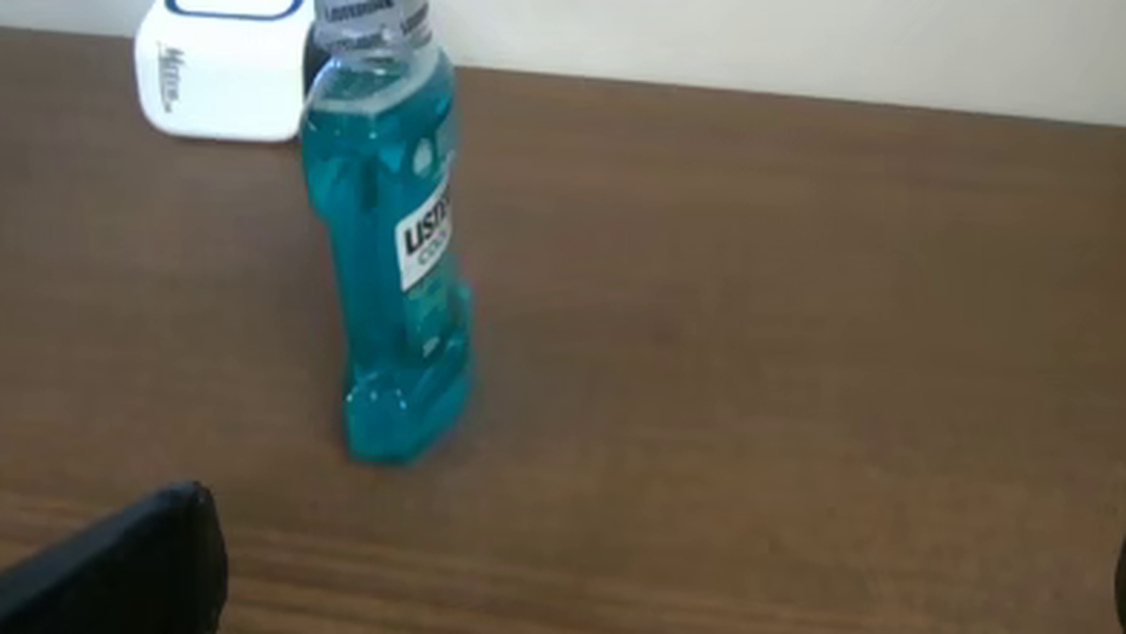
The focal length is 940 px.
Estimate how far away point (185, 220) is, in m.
0.448
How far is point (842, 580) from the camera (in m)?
0.297
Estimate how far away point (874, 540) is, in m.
0.312
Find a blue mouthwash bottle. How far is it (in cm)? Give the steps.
Position in the image: (378, 128)
Edge pixels: (310, 194), (451, 185)
Size in pixels = sqrt((451 - 310)^2 + (194 - 185)^2) = 141 px
Real size ≈ 4.2 cm
Depth = focal length * real size / size in pixels = 940 * 4.2 / 141 = 28.0 cm
